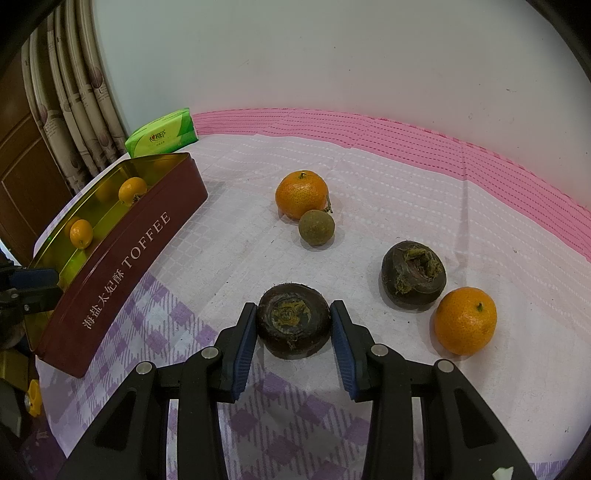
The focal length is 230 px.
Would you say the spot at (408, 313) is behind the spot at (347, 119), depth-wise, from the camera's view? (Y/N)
N
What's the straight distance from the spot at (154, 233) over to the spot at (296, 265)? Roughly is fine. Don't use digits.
Thirteen centimetres
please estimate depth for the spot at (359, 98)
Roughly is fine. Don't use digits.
Thirty-seven centimetres
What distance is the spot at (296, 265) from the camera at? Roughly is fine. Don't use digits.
Seventeen centimetres
